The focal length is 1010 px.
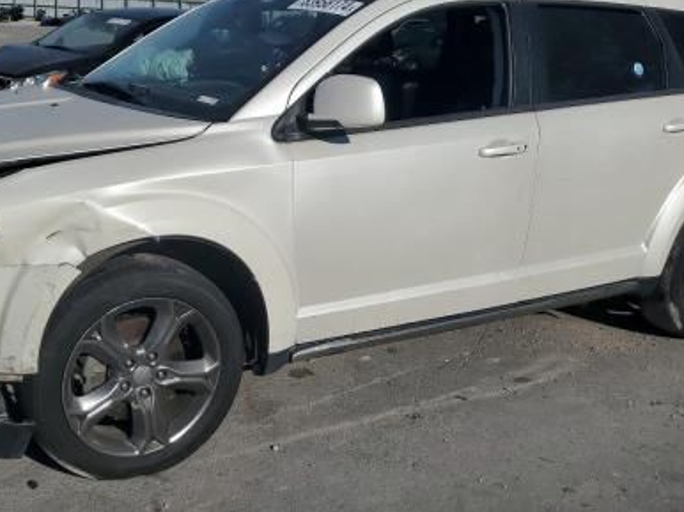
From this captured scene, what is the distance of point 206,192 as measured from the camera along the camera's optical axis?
3609mm

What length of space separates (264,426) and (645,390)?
185 cm

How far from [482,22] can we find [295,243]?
146cm

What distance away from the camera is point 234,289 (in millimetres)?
3844

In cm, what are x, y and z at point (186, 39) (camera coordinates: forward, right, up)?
(471, -73, 102)

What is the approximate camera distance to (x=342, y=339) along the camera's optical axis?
4108 millimetres

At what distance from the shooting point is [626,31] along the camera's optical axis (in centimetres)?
497

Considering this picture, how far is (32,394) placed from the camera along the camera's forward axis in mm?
3344

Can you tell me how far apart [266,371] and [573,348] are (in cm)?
204

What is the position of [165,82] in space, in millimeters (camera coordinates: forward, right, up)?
(4369, -769, 758)

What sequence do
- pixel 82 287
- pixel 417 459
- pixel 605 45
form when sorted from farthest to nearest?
pixel 605 45 > pixel 417 459 > pixel 82 287

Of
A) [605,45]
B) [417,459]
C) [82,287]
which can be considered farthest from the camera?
[605,45]

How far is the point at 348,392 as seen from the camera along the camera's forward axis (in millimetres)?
4616

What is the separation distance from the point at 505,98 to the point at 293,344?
1.47m

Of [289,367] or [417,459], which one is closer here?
[417,459]

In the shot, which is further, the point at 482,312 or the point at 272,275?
the point at 482,312

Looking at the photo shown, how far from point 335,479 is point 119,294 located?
1090 millimetres

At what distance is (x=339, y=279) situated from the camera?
13.2 feet

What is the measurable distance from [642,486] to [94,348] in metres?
2.10

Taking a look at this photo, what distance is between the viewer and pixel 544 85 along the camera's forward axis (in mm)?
4573

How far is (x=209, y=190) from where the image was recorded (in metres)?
3.62

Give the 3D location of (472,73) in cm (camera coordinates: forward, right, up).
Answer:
(450, 58, 81)

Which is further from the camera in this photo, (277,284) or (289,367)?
(289,367)
